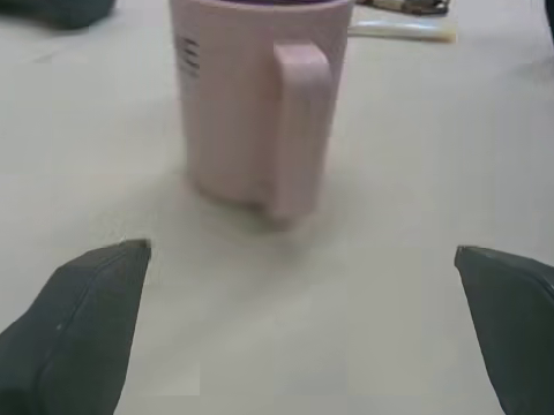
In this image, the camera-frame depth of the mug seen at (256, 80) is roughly 0.170 m.
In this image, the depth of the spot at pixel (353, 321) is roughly 0.170 m.
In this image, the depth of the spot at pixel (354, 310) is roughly 0.175 m.
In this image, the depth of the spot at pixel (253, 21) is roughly 0.158 m.
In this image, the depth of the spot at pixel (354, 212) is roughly 0.221 m.
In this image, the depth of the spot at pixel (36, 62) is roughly 0.336 m.
